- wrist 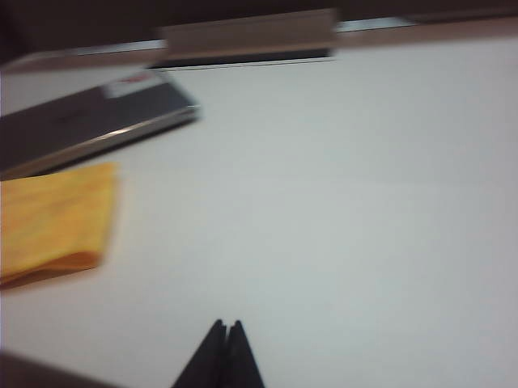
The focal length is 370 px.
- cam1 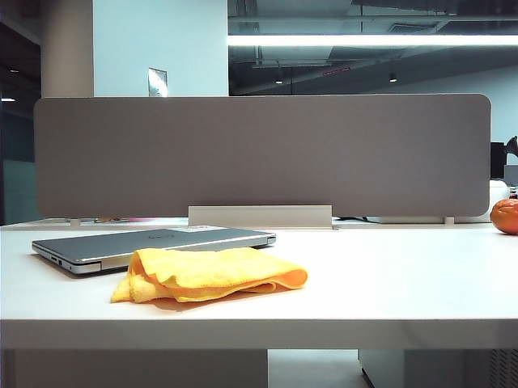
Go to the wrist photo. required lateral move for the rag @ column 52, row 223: left
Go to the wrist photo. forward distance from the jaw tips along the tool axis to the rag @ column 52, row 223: 20 centimetres
